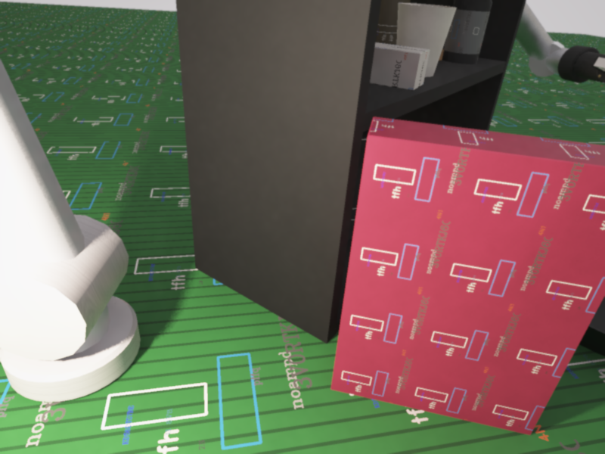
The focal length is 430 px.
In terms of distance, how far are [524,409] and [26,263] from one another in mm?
459

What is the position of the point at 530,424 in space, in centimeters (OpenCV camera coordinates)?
(21.5, 18.6, 40.3)

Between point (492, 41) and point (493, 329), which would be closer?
point (493, 329)

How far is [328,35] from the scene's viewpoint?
1.152 feet

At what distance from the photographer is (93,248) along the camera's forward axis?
408 mm

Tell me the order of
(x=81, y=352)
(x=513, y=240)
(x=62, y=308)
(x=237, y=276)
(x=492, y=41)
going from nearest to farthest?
(x=513, y=240), (x=62, y=308), (x=81, y=352), (x=237, y=276), (x=492, y=41)

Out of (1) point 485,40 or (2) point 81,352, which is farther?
(1) point 485,40

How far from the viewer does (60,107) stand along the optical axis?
1.234 metres

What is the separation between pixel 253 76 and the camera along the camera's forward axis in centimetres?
41.4

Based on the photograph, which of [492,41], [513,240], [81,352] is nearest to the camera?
[513,240]

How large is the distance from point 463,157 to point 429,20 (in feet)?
0.956

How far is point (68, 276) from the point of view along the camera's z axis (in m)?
0.367

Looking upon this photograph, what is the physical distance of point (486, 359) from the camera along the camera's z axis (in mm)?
378

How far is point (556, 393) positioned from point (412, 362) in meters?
0.185

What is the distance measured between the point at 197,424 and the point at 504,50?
72.8 centimetres

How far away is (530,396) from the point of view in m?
0.386

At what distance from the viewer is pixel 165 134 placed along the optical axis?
1.090 metres

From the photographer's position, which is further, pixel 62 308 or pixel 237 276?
pixel 237 276

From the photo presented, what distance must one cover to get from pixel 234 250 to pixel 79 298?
0.204 m

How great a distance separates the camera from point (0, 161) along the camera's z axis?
322mm

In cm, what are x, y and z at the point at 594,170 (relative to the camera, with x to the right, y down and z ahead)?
(19.4, -3.7, 28.3)

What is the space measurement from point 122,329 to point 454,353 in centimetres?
33.0

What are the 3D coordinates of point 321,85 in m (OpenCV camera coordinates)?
(0.017, -0.123, 0.372)
